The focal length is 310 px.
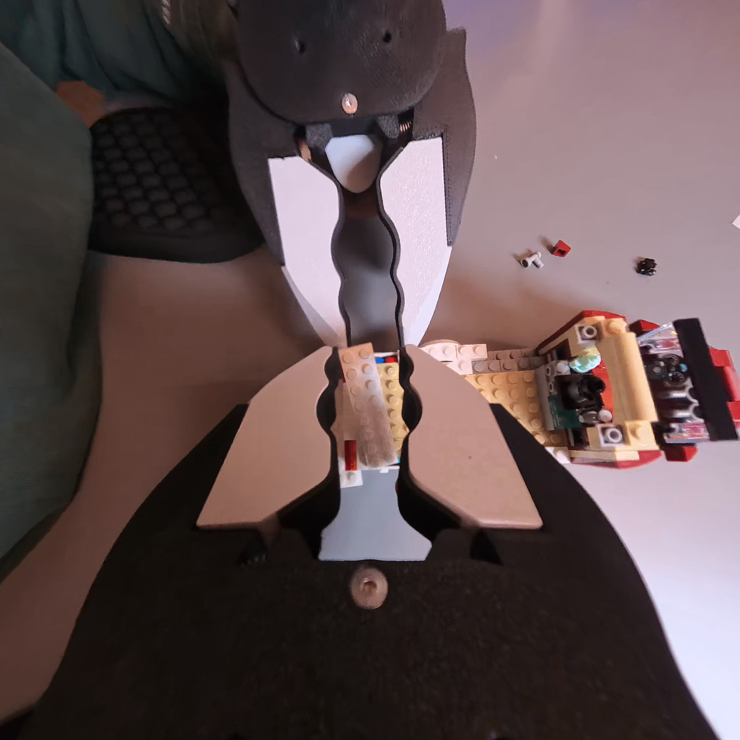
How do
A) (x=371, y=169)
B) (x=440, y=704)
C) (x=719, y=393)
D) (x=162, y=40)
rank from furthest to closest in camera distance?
(x=162, y=40), (x=371, y=169), (x=719, y=393), (x=440, y=704)

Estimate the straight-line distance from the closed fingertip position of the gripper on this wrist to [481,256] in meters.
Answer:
0.118

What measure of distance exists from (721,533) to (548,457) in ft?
0.538

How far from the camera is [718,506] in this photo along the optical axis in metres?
0.157

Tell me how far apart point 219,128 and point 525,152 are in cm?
22.7

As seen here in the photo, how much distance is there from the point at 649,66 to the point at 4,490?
0.498 m

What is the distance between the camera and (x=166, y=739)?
0.036m

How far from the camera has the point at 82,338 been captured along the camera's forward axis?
0.222 metres

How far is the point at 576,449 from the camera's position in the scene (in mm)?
140

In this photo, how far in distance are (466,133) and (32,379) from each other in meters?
0.257

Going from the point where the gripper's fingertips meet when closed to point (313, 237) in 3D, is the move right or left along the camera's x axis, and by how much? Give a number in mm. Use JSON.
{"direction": "left", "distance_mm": 24}

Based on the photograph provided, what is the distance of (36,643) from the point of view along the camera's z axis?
18.0 centimetres

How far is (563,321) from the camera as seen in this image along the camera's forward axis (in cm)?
19.0

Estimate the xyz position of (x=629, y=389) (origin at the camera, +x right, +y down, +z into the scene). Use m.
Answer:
(0.094, 0.007, 0.113)

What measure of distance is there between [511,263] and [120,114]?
32.6 cm

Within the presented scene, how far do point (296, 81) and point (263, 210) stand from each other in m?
0.045

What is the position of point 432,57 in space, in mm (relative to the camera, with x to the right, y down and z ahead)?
(22, -110, 110)

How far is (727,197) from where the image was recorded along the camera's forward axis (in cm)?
19.6

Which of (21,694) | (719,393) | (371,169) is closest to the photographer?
(719,393)

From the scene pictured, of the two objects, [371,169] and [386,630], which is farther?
[371,169]

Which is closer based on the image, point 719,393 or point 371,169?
point 719,393

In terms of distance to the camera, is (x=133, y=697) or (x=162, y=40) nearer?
(x=133, y=697)

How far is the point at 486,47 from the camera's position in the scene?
24.8 cm

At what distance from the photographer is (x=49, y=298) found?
18.9 cm

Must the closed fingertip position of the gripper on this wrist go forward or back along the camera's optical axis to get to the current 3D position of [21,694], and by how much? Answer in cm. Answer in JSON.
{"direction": "forward", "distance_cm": 3.0}

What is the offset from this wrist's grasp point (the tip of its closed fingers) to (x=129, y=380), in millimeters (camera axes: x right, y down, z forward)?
(-166, 16, 70)

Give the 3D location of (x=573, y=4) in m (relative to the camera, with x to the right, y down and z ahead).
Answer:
(0.163, -0.292, 0.248)
